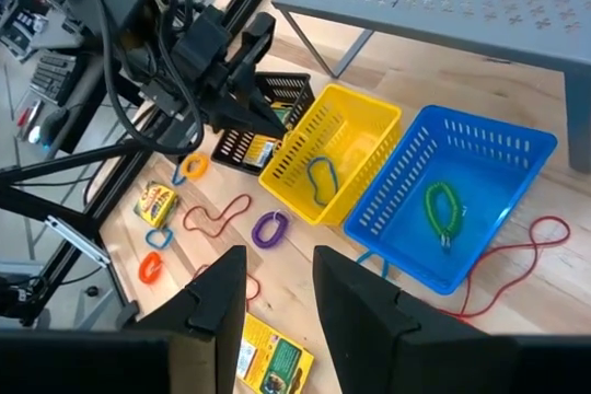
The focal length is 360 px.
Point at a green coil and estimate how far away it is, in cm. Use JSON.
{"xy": [447, 231], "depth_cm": 34.0}
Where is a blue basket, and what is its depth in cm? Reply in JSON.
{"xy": [481, 153], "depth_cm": 34.7}
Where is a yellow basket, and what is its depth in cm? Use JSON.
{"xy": [347, 131], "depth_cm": 46.4}
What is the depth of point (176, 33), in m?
0.32
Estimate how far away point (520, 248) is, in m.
0.31
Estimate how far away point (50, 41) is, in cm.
113.2
